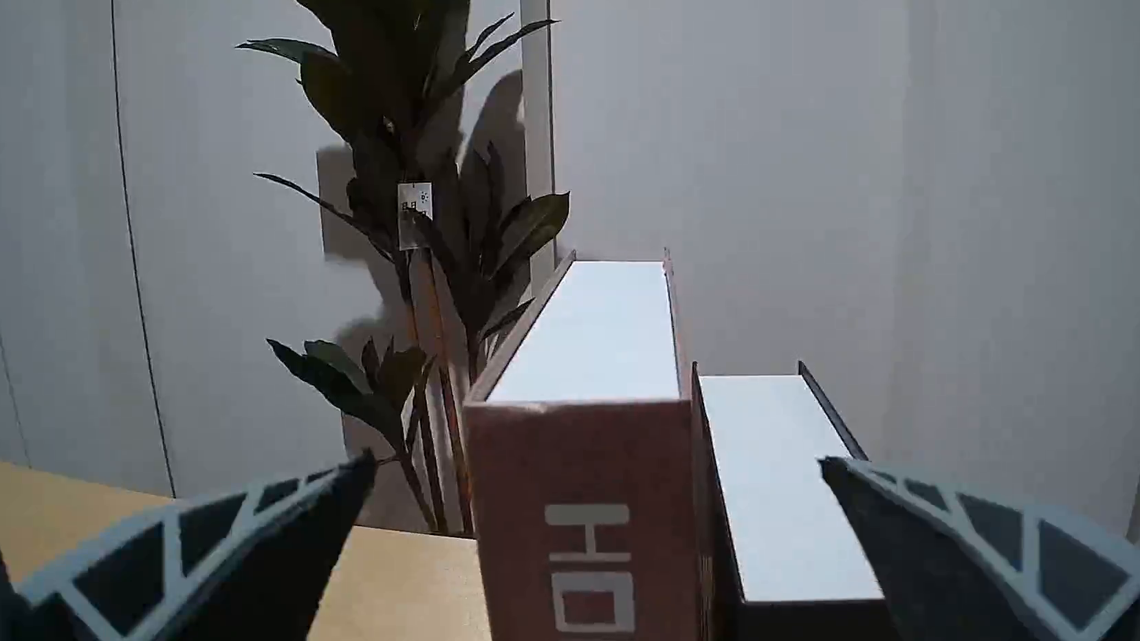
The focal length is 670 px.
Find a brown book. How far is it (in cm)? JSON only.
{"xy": [581, 410], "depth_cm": 11.3}
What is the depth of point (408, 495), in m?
1.567
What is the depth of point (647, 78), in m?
1.483
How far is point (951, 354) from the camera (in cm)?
128.8
